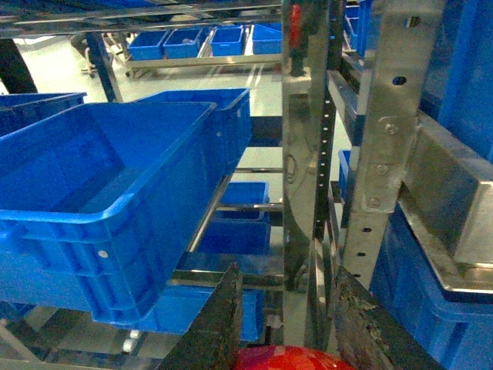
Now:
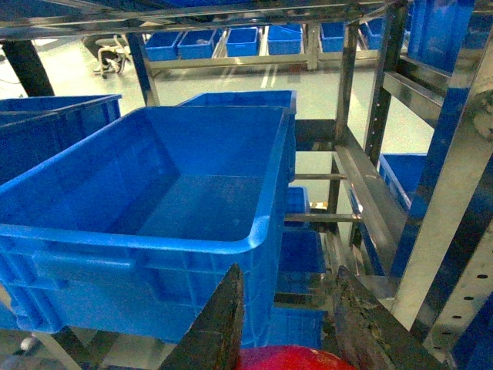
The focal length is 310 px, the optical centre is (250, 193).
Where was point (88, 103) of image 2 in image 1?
[48, 100]
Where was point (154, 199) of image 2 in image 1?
[95, 189]
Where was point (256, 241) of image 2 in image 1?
[110, 213]
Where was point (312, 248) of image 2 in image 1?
[263, 239]
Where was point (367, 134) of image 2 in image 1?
[319, 130]
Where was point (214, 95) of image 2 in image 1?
[174, 93]
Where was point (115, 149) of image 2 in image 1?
[52, 141]
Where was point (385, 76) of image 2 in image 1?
[327, 75]
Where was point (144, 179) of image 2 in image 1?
[88, 171]
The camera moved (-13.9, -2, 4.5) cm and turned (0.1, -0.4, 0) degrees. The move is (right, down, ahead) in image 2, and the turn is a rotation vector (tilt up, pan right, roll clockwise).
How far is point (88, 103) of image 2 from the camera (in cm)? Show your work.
In image 1: (48, 100)
Lens distortion: small
Without the rotation = (48, 100) rotated by (-0.1, 0.4, 0) degrees = (51, 101)
Parallax in x = 51 - 88 = -37 px
Pixels from centre = 51 - 250 = -199 px
Depth = (focal length * move right - pixels from centre * move ahead) / parallax = (310 * (-13.9) - (-199) * 4.5) / (-37) = (-4309 - (-895.5)) / (-37) = -3413.5 / (-37) = 92.3 cm
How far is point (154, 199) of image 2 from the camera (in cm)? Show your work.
In image 1: (95, 189)
Lens distortion: small
Without the rotation = (95, 189) rotated by (-0.1, 0.4, 0) degrees = (98, 190)
Parallax in x = 98 - 154 = -56 px
Pixels from centre = 98 - 250 = -152 px
Depth = (focal length * move right - pixels from centre * move ahead) / parallax = (310 * (-13.9) - (-152) * 4.5) / (-56) = (-4309 - (-684)) / (-56) = -3625 / (-56) = 64.7 cm
